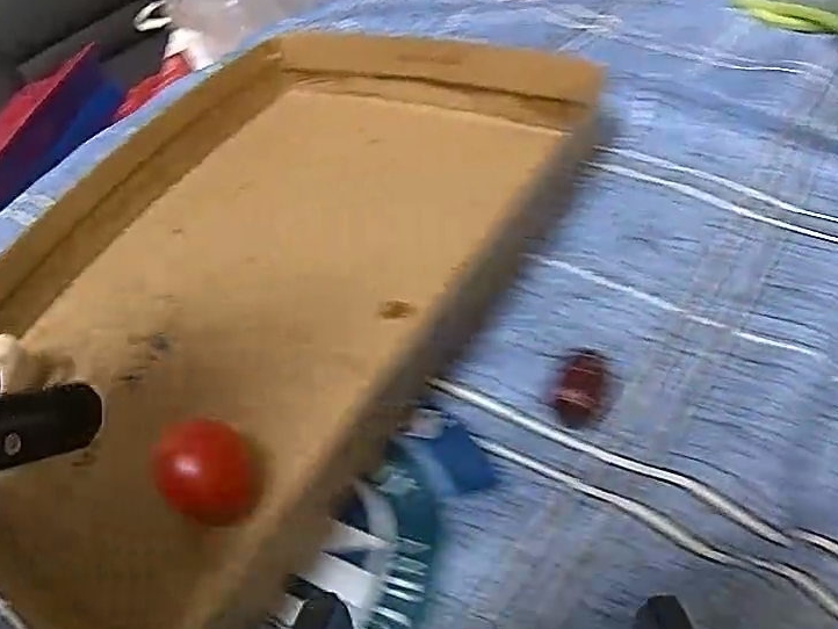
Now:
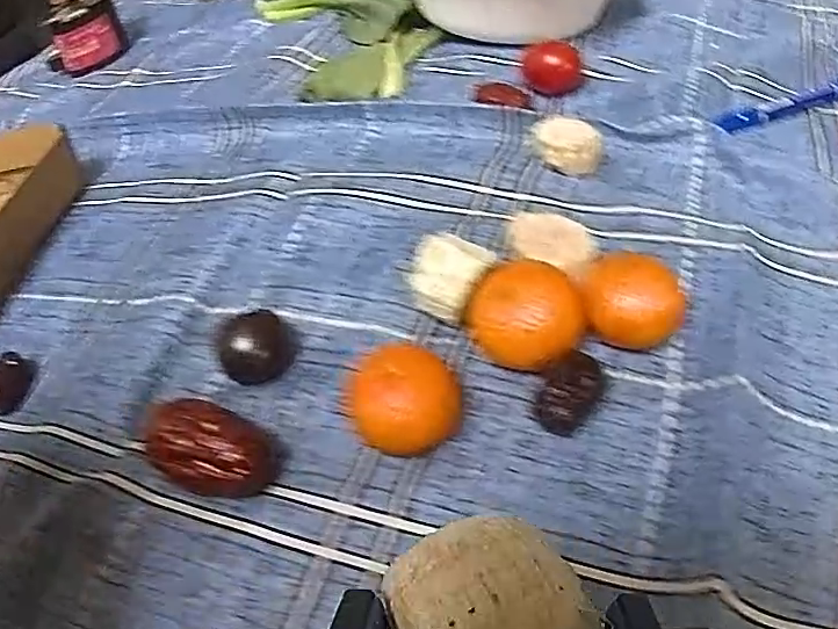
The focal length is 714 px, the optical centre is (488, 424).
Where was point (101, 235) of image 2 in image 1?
[653, 220]
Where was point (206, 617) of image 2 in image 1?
out of view
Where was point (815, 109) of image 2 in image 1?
out of view
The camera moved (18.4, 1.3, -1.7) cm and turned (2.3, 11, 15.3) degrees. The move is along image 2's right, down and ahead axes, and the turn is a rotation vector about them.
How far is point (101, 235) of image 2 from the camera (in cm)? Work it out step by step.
Same point in image 1: (653, 220)
Lens distortion: too large to triangulate
Depth by eye ≈ 30.9 cm
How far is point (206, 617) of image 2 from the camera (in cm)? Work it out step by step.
Same point in image 1: out of view, so can't triangulate
Depth by eye ≈ 19.0 cm
